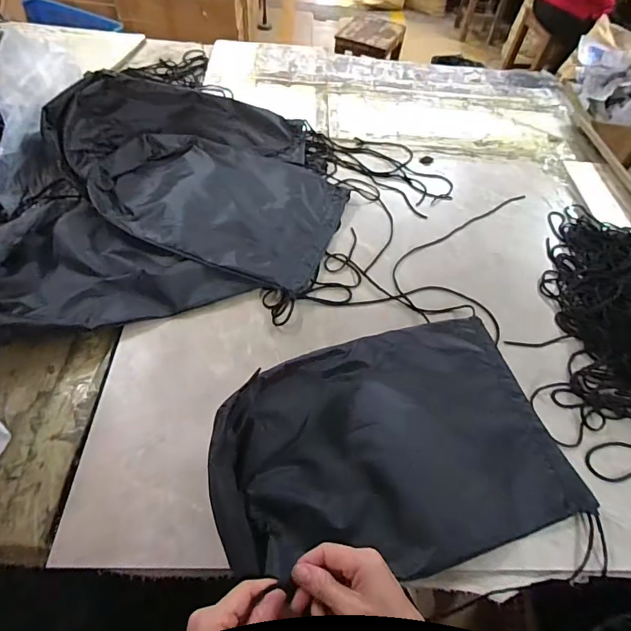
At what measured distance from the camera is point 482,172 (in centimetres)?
86.0

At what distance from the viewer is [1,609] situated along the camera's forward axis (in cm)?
69.8

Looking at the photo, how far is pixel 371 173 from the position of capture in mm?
829

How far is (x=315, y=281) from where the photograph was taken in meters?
0.66

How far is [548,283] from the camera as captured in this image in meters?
0.69

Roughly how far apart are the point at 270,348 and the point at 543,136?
2.712 feet

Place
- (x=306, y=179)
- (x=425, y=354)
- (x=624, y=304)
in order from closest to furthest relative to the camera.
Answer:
(x=425, y=354) → (x=624, y=304) → (x=306, y=179)

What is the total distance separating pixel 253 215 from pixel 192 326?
21.0cm

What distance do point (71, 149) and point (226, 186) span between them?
26.5 cm

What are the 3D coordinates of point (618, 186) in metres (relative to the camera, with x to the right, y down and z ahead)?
(0.595, -0.254, 0.826)

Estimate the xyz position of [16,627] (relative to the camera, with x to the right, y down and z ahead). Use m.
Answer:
(-0.500, 0.522, 0.702)

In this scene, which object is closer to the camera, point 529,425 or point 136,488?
point 136,488

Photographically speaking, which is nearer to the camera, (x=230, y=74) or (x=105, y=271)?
(x=105, y=271)

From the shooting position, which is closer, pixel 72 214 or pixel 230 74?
pixel 72 214

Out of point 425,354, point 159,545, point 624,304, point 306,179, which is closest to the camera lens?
point 159,545

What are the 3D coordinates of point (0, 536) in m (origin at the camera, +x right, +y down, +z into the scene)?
(-0.329, 0.231, 0.439)

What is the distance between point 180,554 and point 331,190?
0.60 meters

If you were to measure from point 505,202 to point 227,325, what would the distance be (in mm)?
580

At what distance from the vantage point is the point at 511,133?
3.143ft

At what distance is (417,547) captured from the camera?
436 mm

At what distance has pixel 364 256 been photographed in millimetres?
695

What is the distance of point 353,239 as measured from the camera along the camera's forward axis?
28.23 inches

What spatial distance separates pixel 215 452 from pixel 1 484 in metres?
0.26
